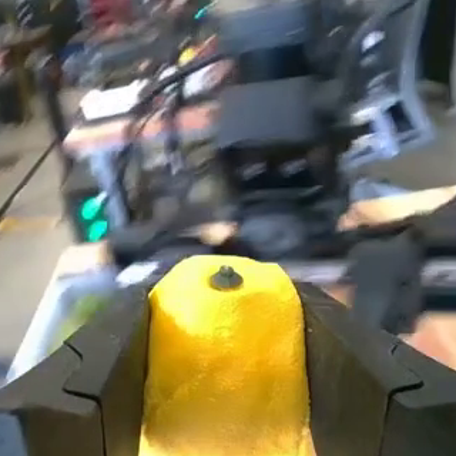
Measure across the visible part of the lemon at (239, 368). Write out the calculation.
Physical size ≈ 3.0 cm
Opposite edges: (148, 366), (304, 371)
Size in the image = √((304 - 148)² + (371 - 366)²) = 156 px
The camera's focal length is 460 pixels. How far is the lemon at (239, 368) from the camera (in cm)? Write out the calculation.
Distance from the camera = focal length × physical size / size in the image = 460 × 3.0 / 156 = 8.8 cm
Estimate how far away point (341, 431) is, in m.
0.074
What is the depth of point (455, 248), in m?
0.188
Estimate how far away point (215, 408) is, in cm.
8.5
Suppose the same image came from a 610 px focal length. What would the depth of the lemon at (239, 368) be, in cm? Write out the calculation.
Distance from the camera = focal length × physical size / size in the image = 610 × 3.0 / 156 = 11.7 cm
